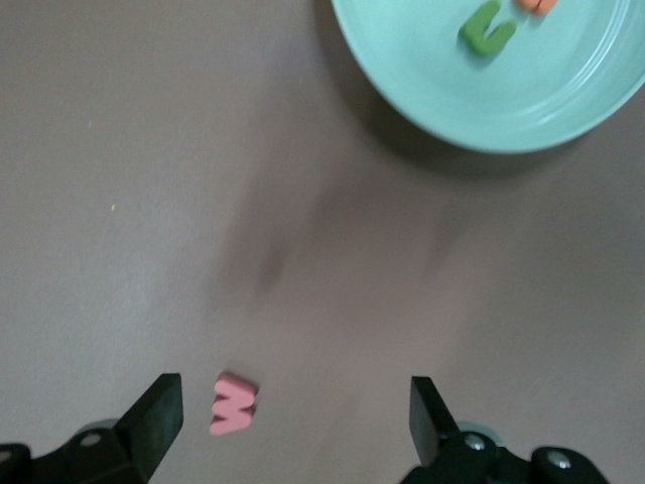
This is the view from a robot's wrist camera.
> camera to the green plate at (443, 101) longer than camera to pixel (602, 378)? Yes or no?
No
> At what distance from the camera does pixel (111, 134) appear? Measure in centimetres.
20.3 centimetres from the camera.
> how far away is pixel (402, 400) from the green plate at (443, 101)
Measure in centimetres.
Roughly 18.7 centimetres.
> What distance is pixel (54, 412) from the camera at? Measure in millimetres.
About 226 millimetres from the camera.
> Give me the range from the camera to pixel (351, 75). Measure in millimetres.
213 millimetres, roughly.
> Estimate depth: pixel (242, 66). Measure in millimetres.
The camera is 205 millimetres from pixel (242, 66).
